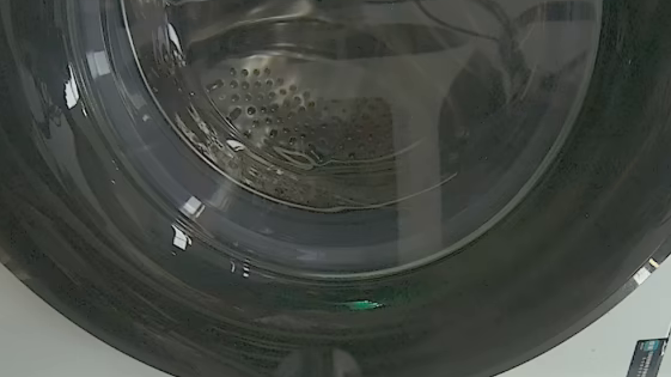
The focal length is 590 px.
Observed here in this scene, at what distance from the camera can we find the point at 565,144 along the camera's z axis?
0.370 meters

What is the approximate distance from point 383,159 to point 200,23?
0.487 ft

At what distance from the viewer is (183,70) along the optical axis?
410mm

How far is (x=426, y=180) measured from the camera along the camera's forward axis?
0.418 meters

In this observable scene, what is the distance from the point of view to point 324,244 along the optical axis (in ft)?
1.454

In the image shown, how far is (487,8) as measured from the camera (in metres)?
0.374

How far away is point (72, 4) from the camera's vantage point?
1.266 ft

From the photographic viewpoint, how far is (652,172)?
1.131ft

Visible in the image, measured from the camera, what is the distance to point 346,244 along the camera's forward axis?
17.39 inches

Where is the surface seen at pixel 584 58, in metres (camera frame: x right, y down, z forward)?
(0.145, -0.074, 0.358)

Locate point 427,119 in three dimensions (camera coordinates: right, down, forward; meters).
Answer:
(0.062, -0.045, 0.408)

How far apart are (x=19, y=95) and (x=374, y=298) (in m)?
0.277

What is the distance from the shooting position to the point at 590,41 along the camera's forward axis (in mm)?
355

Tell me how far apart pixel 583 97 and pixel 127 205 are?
310mm

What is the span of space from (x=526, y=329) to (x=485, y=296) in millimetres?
37

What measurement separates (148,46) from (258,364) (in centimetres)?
23.4

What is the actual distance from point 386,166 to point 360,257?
7.1cm

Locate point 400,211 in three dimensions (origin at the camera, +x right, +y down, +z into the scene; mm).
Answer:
(47, 17, 429)
